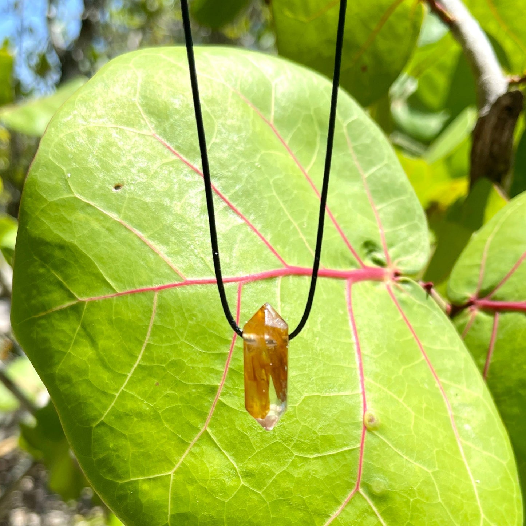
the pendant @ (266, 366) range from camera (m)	0.198
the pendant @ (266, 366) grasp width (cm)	1.1
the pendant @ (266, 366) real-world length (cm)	3.3
